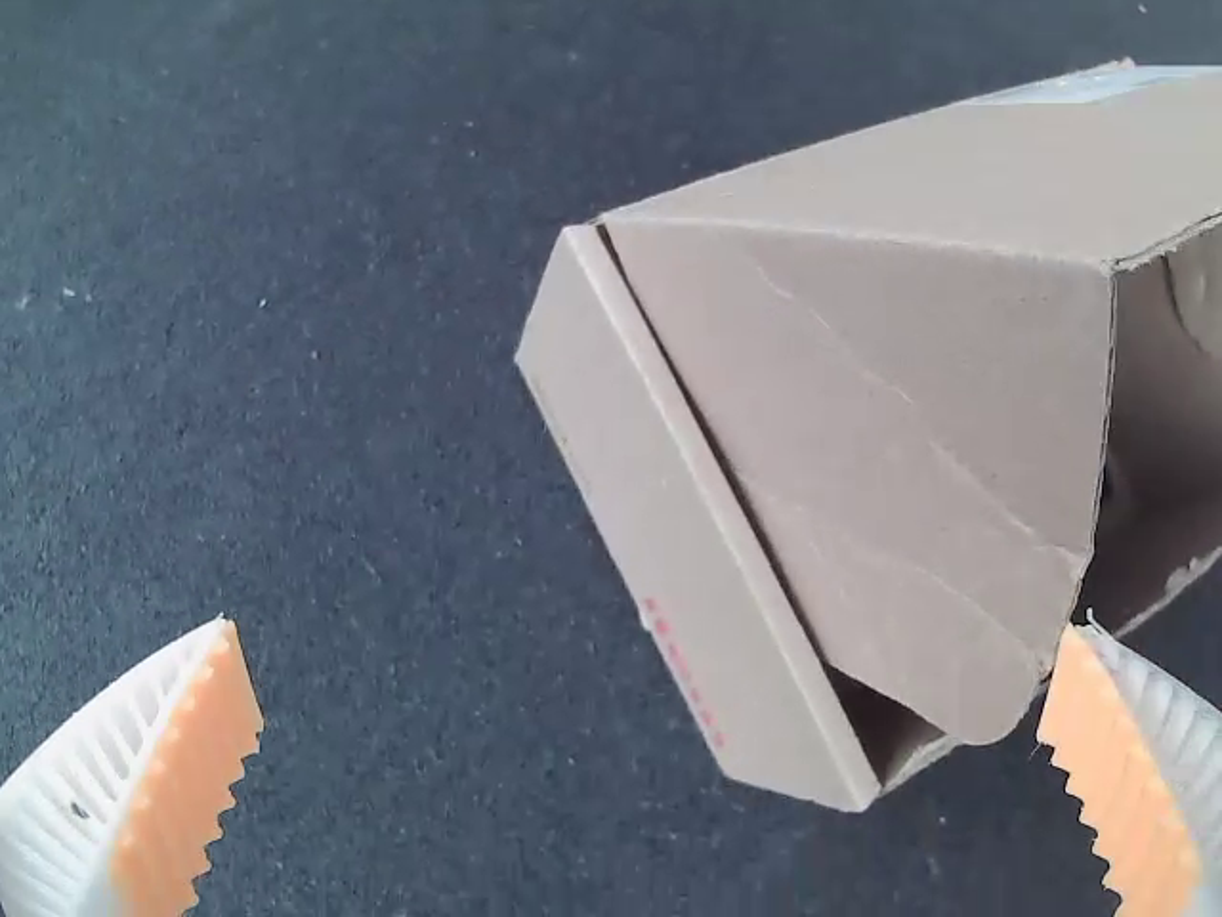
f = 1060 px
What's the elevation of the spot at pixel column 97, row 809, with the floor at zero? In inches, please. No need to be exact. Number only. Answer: 7
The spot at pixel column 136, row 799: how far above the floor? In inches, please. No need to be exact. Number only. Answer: 6
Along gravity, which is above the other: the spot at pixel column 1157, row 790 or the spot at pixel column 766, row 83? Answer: spot at pixel column 1157, row 790
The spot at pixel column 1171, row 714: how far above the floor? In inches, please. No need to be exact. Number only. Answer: 7
